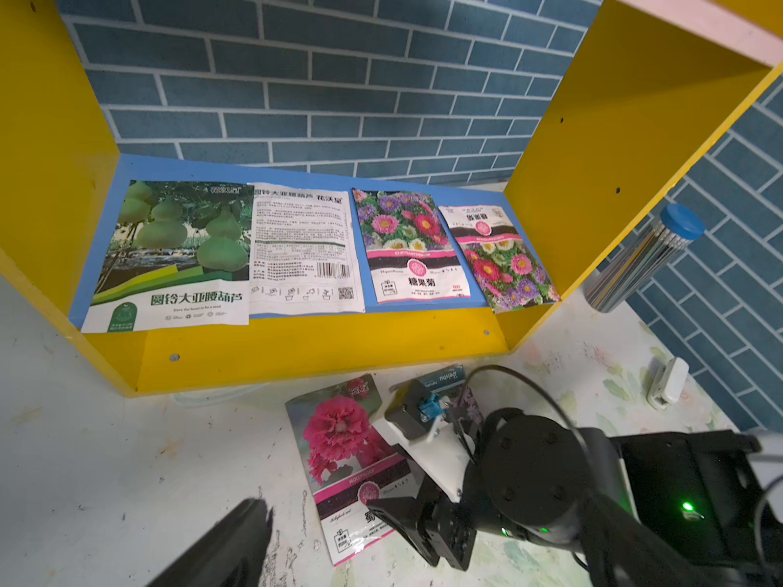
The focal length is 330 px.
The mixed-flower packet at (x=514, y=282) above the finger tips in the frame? Yes.
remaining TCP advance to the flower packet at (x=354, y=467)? The flower packet at (x=354, y=467): 20.4 cm.
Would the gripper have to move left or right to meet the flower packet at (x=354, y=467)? Hmm, left.
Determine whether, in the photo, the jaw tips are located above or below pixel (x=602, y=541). The jaw tips appear above pixel (x=602, y=541) in the photo.
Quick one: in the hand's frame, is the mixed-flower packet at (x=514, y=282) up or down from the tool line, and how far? Shift 6.8 cm down.
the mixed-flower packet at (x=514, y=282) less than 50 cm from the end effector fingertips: yes
